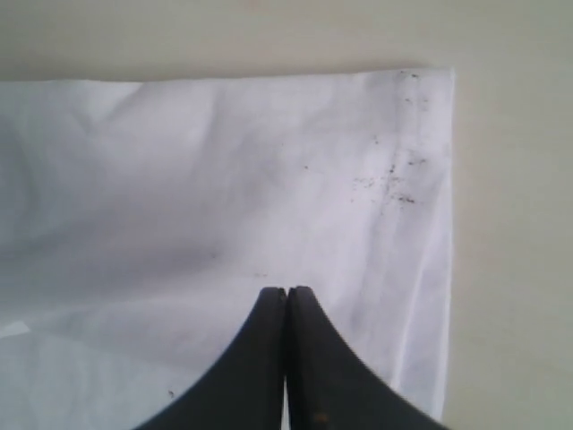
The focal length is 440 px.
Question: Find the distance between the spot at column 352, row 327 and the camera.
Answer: 18.9cm.

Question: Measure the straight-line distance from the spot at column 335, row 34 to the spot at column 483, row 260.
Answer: 11.6cm.

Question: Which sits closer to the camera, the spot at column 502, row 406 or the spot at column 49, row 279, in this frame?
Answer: The spot at column 502, row 406.

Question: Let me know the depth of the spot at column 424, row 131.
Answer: 17.8cm.

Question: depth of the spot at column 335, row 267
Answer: 19.3cm.

